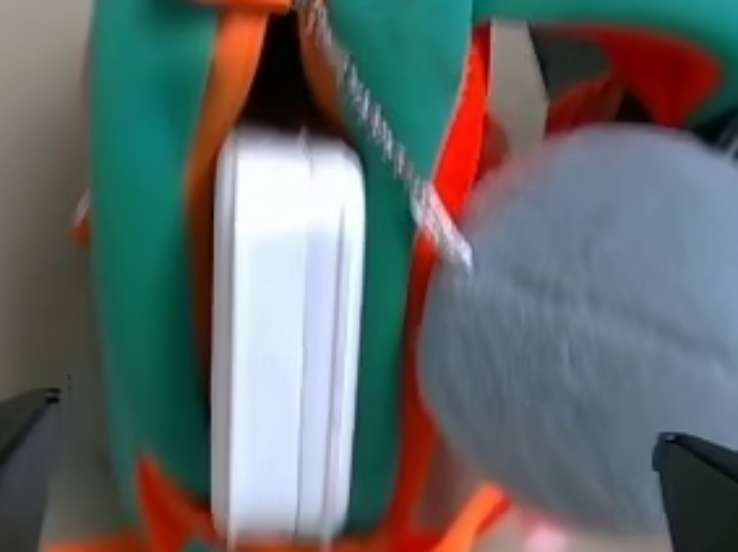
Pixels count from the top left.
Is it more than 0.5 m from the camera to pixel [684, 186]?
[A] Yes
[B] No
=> B
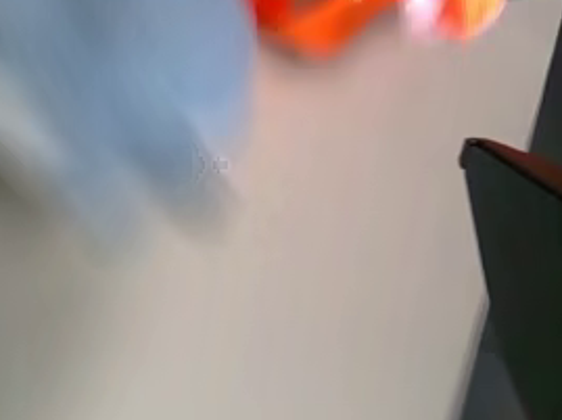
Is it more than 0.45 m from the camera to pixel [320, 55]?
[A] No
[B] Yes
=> A
